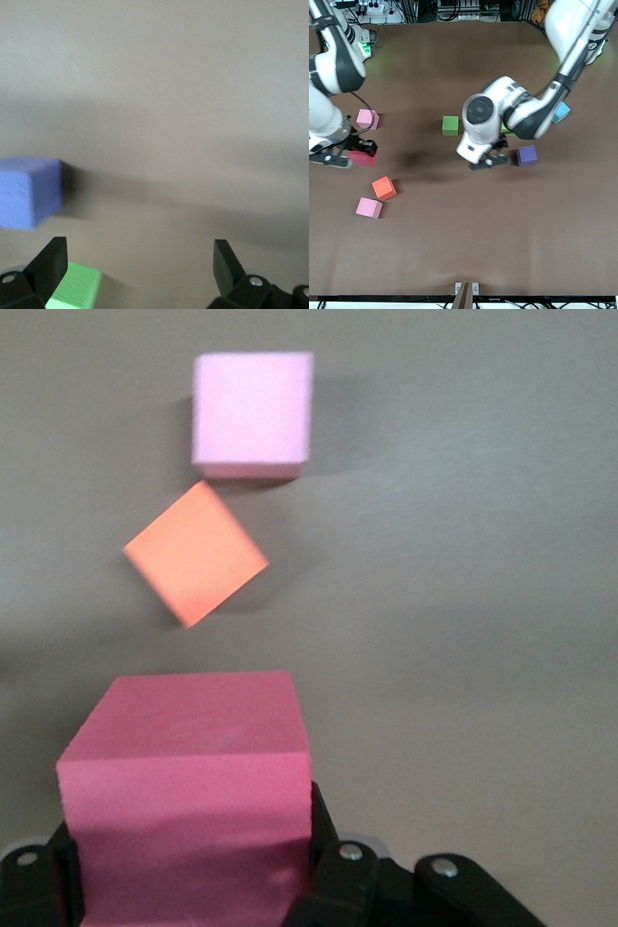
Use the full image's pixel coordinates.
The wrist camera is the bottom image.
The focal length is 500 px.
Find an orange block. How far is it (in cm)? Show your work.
Location: (195, 554)
Edge pixels: (161, 513), (230, 597)
Size in pixels = √((230 - 161)² + (597 - 513)²) = 109 px
Real size ≈ 6.1 cm
Depth = focal length × real size / size in pixels = 500 × 6.1 / 109 = 28.0 cm
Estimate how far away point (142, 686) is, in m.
0.165
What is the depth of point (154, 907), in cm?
12.0
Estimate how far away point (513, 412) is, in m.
0.322
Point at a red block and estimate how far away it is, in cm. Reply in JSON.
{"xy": [187, 805], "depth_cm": 11.4}
